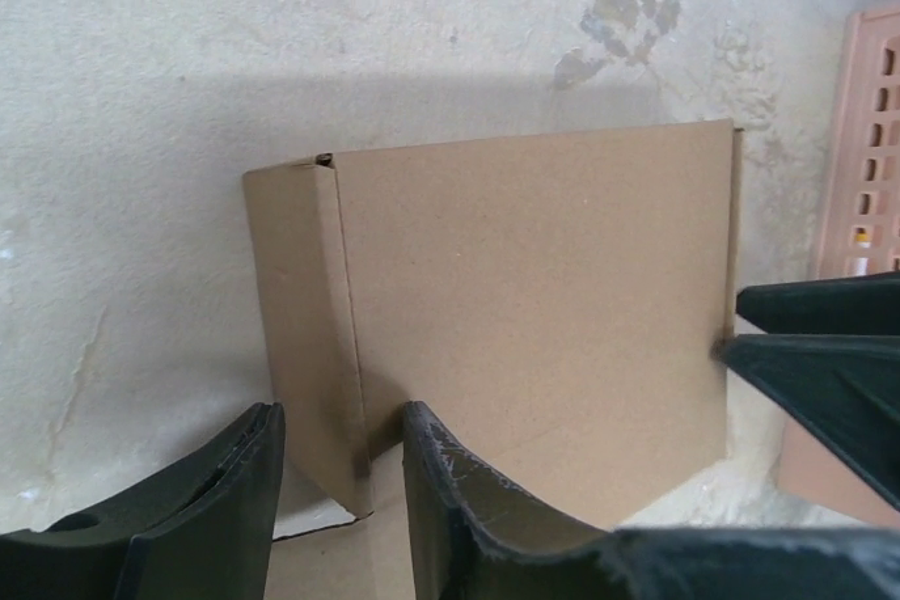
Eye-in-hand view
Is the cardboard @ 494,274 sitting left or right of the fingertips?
Right

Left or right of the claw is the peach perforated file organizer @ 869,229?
Right

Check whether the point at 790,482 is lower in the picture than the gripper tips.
Yes

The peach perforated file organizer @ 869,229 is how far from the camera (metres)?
About 0.350 m

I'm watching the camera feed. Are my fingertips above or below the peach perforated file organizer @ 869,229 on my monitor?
Below

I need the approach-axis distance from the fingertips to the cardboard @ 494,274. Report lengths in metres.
About 0.033 m

